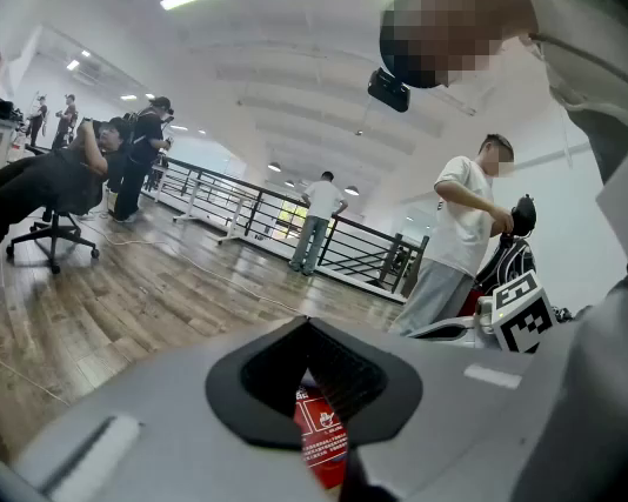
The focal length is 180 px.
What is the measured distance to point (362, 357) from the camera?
7.1 cm

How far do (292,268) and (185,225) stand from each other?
1.828 metres

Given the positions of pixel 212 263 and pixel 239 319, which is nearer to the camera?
pixel 239 319

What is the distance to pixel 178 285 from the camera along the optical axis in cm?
110.9

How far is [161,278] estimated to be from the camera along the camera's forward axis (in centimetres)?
106.8

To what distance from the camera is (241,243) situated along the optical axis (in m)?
2.798

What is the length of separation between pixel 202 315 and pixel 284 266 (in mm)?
1668

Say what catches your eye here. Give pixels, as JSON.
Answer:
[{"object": "red box", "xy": [323, 443]}]

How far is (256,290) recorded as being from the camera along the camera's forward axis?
1.596 meters

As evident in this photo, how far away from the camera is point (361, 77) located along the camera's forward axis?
2.343 metres

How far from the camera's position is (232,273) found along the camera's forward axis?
1701mm

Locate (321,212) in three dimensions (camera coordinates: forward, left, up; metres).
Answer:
(2.624, -0.118, 0.585)

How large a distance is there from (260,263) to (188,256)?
928 mm

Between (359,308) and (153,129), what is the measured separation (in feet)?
10.265

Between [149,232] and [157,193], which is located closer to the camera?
[149,232]

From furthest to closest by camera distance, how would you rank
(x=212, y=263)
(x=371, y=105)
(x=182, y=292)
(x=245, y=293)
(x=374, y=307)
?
(x=371, y=105), (x=374, y=307), (x=212, y=263), (x=245, y=293), (x=182, y=292)

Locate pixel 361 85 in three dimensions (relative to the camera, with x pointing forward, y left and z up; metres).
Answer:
(2.510, -0.965, 3.137)

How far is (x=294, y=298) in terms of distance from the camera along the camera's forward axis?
1784 mm
